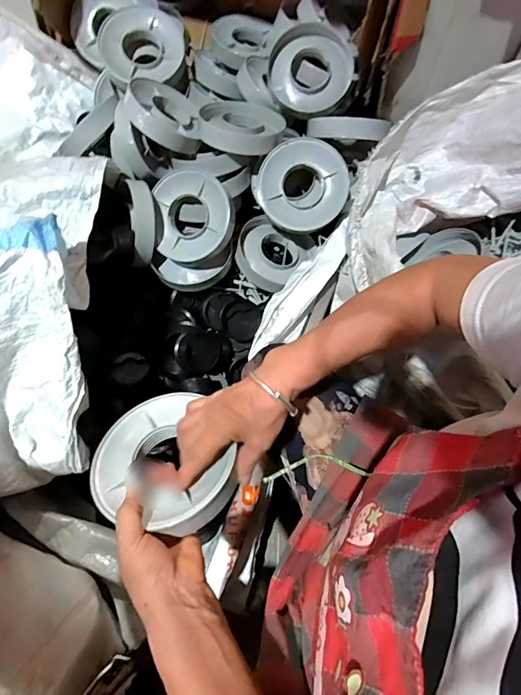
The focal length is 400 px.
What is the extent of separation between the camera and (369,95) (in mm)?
751

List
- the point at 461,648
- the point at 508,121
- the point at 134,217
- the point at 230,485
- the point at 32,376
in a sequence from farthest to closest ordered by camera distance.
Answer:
1. the point at 134,217
2. the point at 508,121
3. the point at 32,376
4. the point at 230,485
5. the point at 461,648

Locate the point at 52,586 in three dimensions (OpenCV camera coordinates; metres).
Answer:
(-0.264, 0.302, 0.509)

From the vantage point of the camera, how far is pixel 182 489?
0.393 m

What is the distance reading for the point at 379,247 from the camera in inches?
23.69

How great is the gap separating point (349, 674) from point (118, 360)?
55.6 cm

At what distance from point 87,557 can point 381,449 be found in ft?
1.391

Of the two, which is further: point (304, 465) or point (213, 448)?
point (304, 465)

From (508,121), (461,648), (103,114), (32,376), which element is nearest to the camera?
(461,648)

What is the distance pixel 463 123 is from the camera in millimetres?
635

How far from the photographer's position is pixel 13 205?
590 mm

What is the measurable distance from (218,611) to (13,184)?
0.635m

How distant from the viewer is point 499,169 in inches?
23.91

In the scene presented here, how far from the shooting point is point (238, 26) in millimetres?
885

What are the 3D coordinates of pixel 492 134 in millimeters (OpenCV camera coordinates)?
(350, -322, 592)

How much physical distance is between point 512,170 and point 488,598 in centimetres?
61.2

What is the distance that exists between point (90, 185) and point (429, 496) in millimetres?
623

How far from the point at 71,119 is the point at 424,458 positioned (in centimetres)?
104.6

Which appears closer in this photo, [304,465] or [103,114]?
[304,465]

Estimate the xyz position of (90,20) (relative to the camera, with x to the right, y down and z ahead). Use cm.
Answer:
(-36.8, -70.8, 82.6)

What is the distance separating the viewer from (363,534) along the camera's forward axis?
0.294 meters

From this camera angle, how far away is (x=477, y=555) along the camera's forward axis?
0.729ft

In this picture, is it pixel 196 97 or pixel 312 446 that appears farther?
pixel 196 97
